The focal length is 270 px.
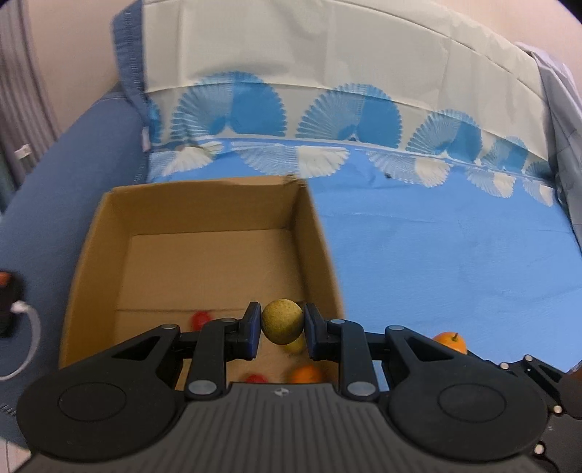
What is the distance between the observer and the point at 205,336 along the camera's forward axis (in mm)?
88

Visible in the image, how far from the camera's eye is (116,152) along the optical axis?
401 mm

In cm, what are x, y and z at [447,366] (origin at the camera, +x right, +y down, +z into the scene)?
(4.7, 3.5, 6.1)

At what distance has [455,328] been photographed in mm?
365

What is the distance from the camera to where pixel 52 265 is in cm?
23.6

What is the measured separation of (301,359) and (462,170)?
26.08 inches

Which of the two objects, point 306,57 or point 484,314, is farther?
point 306,57

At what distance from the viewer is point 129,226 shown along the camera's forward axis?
0.373 metres

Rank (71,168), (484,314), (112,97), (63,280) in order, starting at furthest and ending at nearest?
(112,97) → (484,314) → (71,168) → (63,280)

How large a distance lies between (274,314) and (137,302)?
0.285 metres

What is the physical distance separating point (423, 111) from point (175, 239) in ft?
2.124

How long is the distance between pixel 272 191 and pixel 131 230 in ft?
0.761

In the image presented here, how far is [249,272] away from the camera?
379 millimetres

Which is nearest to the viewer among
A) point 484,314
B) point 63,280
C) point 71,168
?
point 63,280

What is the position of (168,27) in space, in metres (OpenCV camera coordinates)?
(-0.242, -0.451, 0.389)

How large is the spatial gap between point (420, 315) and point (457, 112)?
0.564 m

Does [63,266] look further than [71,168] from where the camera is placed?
No

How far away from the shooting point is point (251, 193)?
0.361 metres

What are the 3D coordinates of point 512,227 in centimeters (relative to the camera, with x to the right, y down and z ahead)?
(59.1, -4.3, 51.6)

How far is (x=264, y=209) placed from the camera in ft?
1.279

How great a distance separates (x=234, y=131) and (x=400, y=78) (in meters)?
0.418

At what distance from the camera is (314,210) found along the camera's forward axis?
1.065 feet
